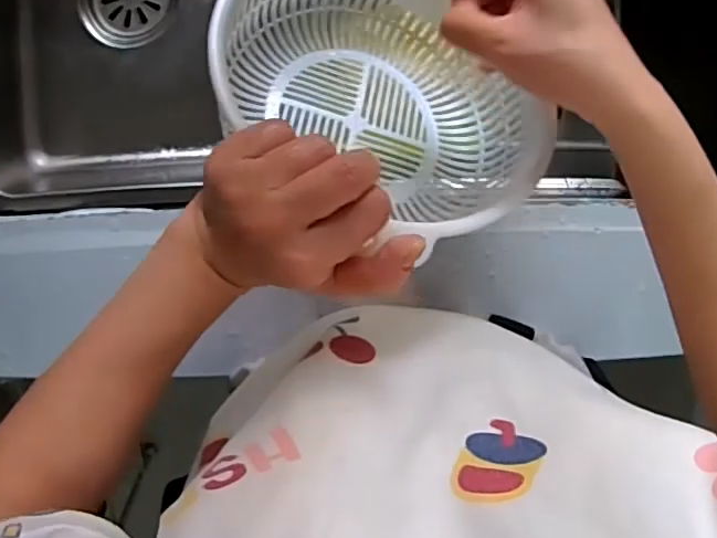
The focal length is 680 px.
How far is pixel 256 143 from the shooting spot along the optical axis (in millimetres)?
313

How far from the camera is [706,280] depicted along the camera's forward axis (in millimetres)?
338

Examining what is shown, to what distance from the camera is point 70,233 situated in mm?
490

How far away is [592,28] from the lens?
0.310 m

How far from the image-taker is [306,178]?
29.3cm

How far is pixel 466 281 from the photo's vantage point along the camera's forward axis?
1.667 ft

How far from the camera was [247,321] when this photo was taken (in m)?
0.511
